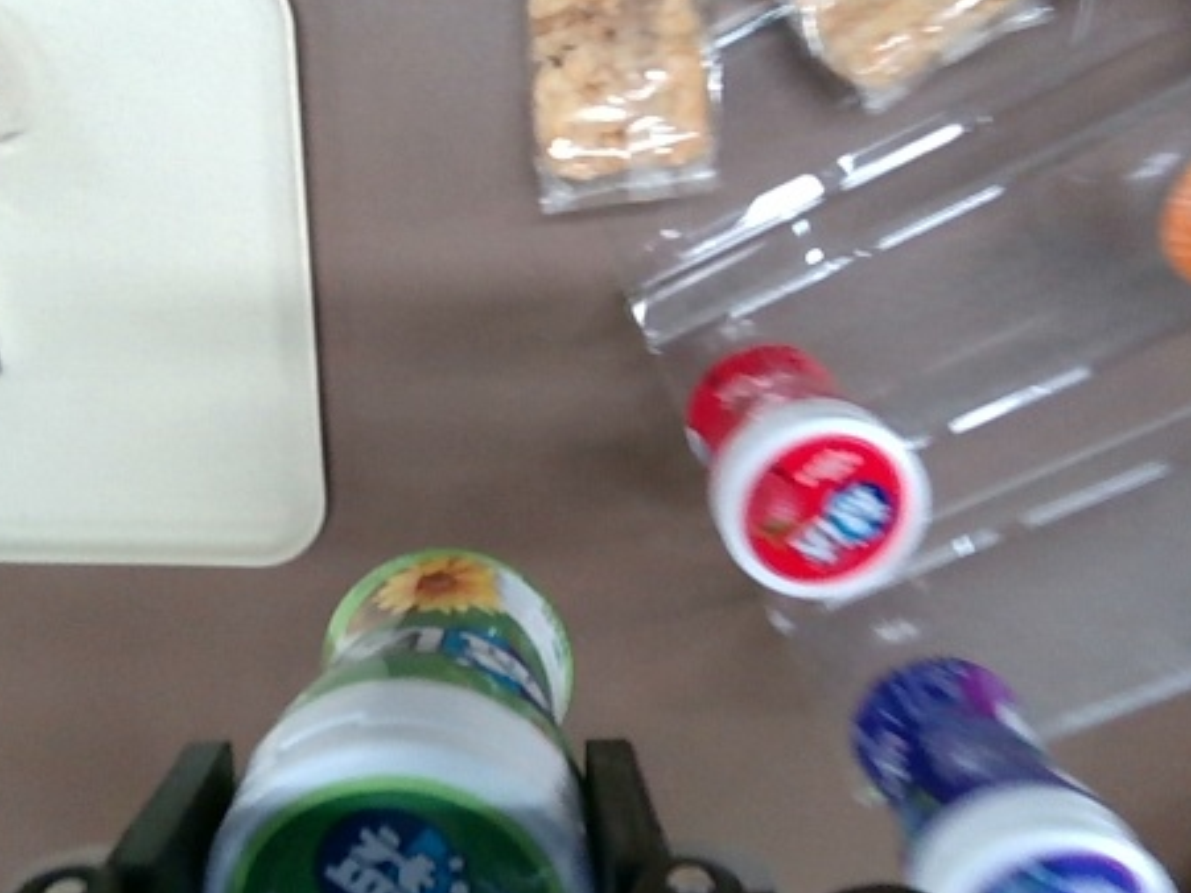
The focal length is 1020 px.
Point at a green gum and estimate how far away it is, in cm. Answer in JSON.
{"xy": [405, 859], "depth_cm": 12.8}
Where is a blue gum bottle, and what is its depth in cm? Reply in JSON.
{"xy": [1018, 836], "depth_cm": 24.0}
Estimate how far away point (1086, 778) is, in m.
0.495
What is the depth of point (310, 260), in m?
0.437
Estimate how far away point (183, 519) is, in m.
0.477
